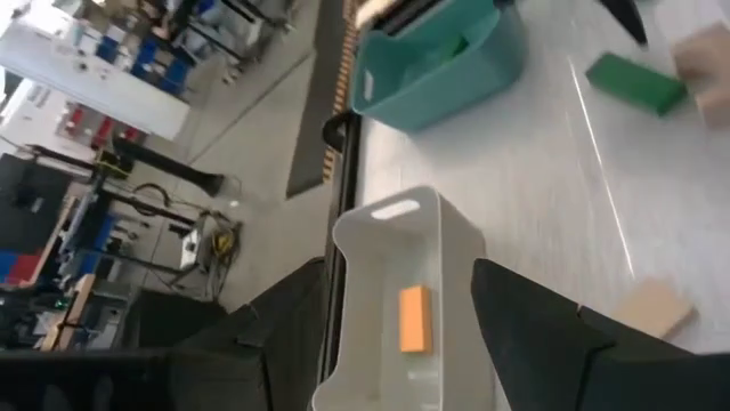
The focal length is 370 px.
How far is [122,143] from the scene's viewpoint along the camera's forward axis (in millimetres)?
3087

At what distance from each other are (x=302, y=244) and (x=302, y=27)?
236.2 cm

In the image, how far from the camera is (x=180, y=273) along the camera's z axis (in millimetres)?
3150

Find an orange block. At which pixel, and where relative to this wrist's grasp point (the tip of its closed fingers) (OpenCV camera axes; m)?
(413,317), offset (0.034, 0.087, 0.252)

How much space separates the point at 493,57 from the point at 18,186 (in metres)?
3.315

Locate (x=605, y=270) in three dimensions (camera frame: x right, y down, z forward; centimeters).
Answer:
(17.6, 4.5, 27.2)

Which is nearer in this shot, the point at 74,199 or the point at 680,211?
the point at 680,211

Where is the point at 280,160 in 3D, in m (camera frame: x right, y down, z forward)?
(-0.692, -0.381, 2.898)

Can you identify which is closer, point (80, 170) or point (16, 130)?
point (80, 170)

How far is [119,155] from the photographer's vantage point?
3.221 m

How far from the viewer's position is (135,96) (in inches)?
205.00

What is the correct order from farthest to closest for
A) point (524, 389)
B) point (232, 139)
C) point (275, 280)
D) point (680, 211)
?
point (232, 139) > point (275, 280) > point (680, 211) > point (524, 389)

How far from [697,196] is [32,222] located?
134.79 inches

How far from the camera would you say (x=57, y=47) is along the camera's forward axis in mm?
4525

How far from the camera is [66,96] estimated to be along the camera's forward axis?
15.448 ft

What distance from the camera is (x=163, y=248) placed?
12.928ft

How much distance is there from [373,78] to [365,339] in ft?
1.126

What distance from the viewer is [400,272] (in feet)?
1.356
